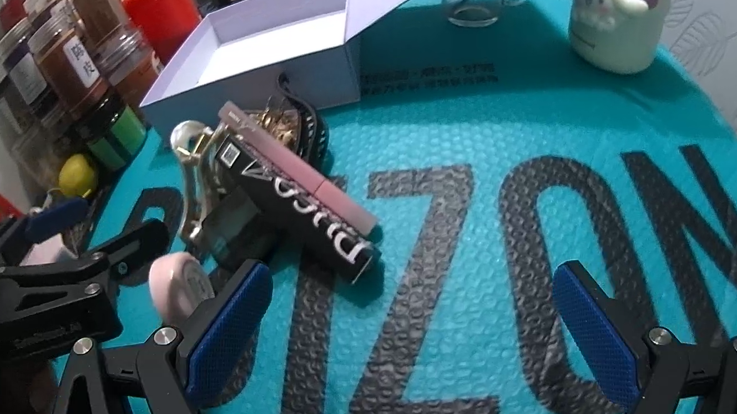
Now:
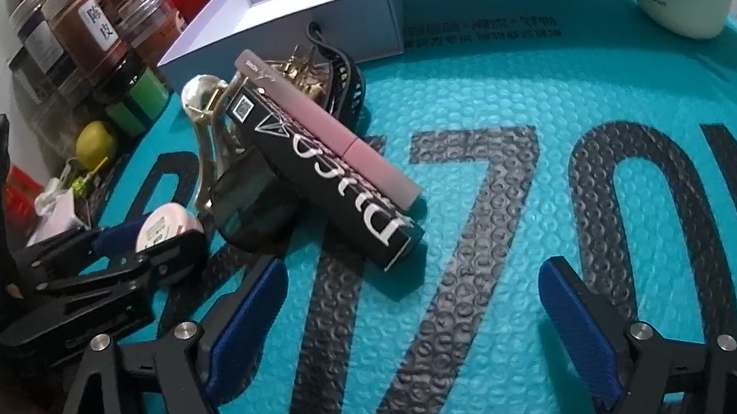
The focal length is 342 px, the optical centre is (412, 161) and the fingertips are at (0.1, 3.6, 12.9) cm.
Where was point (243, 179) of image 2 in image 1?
[227, 214]
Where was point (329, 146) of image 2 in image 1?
[303, 186]
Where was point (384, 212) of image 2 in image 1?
[349, 238]
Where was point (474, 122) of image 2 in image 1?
[420, 163]
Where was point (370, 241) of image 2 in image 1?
[340, 261]
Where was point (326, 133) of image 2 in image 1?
[299, 175]
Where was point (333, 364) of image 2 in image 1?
[315, 362]
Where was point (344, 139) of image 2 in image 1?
[315, 180]
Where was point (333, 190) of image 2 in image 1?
[309, 222]
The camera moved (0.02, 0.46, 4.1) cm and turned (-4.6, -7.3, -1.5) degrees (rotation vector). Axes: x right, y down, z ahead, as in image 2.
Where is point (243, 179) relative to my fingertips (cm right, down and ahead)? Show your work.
Same point in image 1: (227, 214)
Lens distortion: too large to triangulate
Depth by eye ≈ 15.6 cm
Right of the camera ≈ -8.4 cm
Down from the camera ≈ 0.9 cm
From the fingertips = (right, down, depth) − fingertips = (-8.4, 0.9, 15.6) − (0.1, 3.6, 12.9) = (-8.5, -2.7, 2.7) cm
Between the fingers? no
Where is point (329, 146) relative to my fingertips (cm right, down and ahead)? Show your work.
Same point in image 1: (303, 186)
Lens distortion: too large to triangulate
Depth by eye ≈ 15.9 cm
Right of the camera = (x − centre x) × depth / focal length = (329 − 412) × 15.9 / 342 = -3.9 cm
Down from the camera = (y − centre y) × depth / focal length = (146 − 161) × 15.9 / 342 = -0.7 cm
From the fingertips = (right, down, depth) − fingertips = (-3.9, -0.7, 15.9) − (0.1, 3.6, 12.9) = (-4.0, -4.3, 3.0) cm
Between the fingers? no
